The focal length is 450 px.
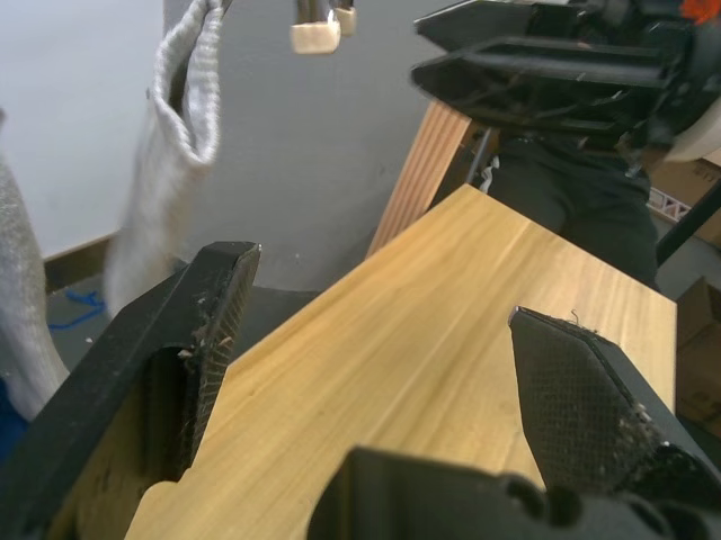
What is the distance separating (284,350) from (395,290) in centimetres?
12.1

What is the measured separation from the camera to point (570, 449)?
0.075 m

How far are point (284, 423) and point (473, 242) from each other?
0.965ft

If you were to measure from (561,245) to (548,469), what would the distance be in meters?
0.471

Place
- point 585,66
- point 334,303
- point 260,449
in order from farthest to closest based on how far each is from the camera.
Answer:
point 334,303 → point 260,449 → point 585,66

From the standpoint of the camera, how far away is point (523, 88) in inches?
5.32

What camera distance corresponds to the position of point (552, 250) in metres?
0.488

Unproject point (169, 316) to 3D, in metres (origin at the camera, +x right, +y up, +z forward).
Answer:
(-0.027, -0.007, 0.064)

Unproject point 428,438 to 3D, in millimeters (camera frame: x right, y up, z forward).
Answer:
(46, -110, 290)

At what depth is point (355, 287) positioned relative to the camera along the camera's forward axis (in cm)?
39.2

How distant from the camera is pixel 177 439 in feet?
0.215

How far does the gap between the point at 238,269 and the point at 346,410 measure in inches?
9.42

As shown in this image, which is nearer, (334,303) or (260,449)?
(260,449)

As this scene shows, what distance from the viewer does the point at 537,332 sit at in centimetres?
9.0

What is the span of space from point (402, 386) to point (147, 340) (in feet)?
0.904

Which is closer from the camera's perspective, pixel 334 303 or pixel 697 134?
pixel 697 134

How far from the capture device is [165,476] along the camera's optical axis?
6.8 centimetres

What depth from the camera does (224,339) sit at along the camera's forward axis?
0.072 metres

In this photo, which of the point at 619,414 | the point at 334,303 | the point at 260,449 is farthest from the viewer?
the point at 334,303

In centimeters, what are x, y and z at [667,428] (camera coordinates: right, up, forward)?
(4.3, -2.2, 6.0)

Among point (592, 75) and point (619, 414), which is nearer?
point (619, 414)

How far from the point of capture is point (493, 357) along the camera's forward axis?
34.9 cm
